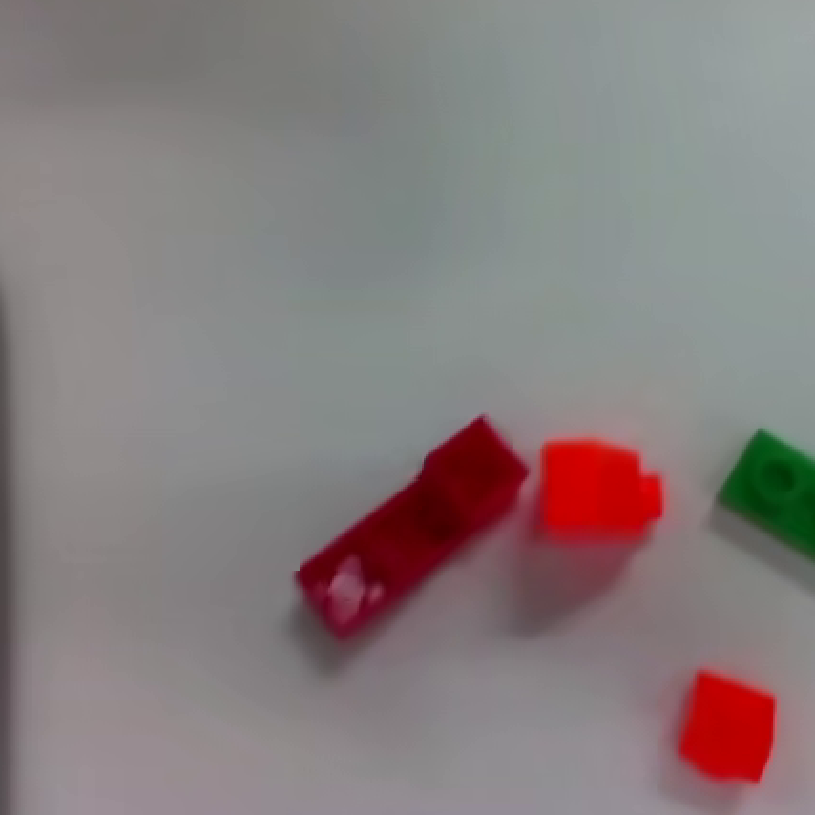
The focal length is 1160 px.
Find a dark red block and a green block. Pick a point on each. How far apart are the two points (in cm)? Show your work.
Dark red block: pixel (464, 489), depth ≈ 22.9 cm
Green block: pixel (779, 489), depth ≈ 22.7 cm
Difference in the image plane ≈ 6.1 cm
Depth difference = 22.9 - 22.7 = 0.2 cm
Distance = sqrt(difference in the image plane^2 + depth difference^2) = sqrt(6.1^2 + 0.2^2) = 6.1 cm
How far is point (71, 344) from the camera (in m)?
0.252
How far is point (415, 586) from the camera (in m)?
0.236
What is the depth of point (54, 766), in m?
0.231
